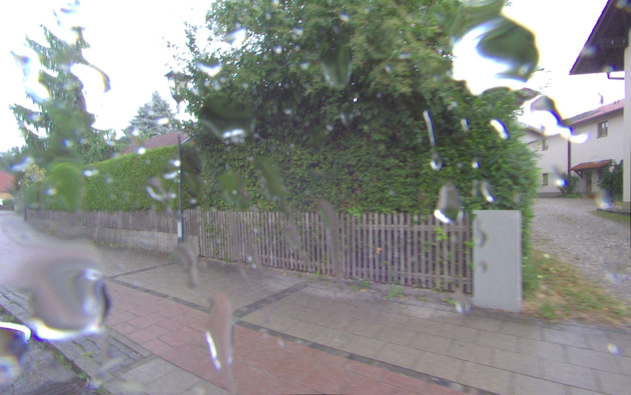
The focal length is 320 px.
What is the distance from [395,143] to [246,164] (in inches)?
119

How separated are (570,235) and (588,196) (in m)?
23.5

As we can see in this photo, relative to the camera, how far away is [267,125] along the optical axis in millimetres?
5859

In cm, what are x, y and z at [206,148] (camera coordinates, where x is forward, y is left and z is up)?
(703, 239, 114)

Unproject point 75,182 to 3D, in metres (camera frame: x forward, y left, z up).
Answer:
(12.27, 9.15, 0.75)

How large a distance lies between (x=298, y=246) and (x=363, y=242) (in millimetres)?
1301

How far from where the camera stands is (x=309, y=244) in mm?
5469

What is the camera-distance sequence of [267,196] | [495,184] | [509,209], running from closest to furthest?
[495,184], [509,209], [267,196]

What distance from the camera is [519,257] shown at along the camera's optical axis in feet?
12.2

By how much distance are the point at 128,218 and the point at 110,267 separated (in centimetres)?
324

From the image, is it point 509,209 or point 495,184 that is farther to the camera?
point 509,209

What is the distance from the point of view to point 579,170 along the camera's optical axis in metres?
29.9

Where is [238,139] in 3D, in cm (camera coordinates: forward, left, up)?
(653, 157, 124)

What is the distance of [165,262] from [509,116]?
6.76 metres

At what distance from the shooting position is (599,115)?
2779 centimetres

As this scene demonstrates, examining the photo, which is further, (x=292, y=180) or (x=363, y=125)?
(x=292, y=180)

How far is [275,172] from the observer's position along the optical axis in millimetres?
5982

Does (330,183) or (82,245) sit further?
(82,245)

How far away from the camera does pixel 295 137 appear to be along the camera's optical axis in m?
5.49

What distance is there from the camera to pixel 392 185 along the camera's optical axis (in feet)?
15.6

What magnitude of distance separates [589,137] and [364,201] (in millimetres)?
35522

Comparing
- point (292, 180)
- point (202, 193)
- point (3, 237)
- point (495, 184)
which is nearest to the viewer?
point (495, 184)

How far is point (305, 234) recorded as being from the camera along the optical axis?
5.50m
